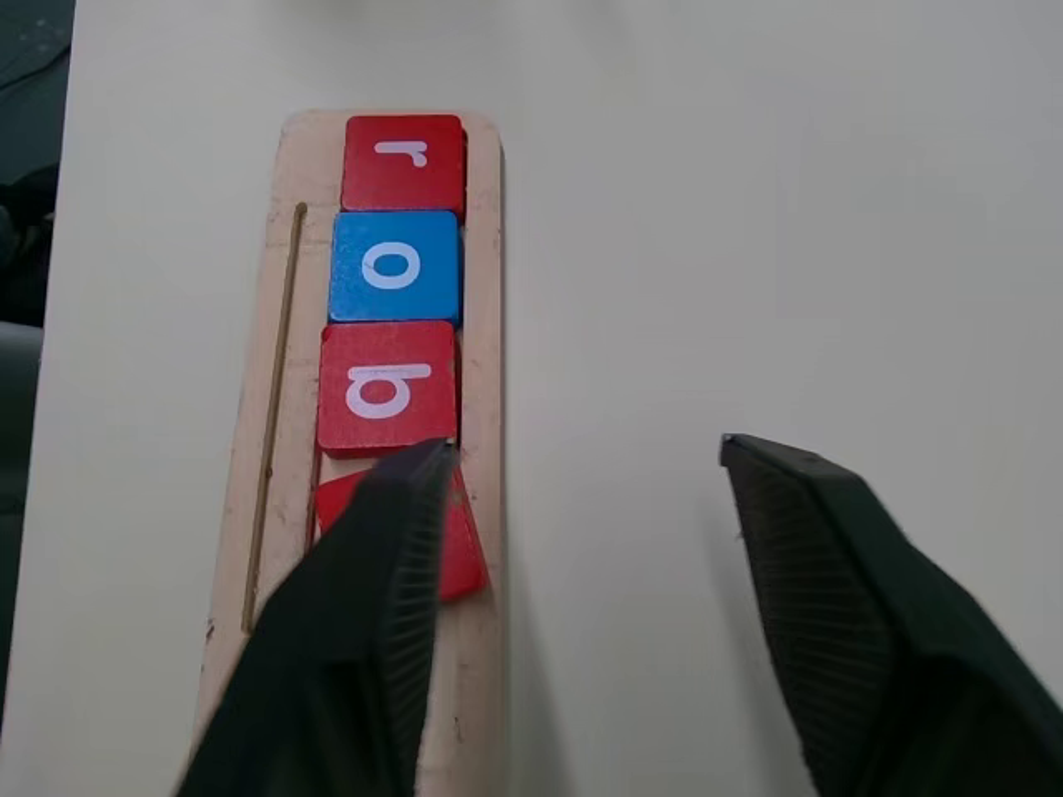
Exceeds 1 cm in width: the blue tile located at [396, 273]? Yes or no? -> Yes.
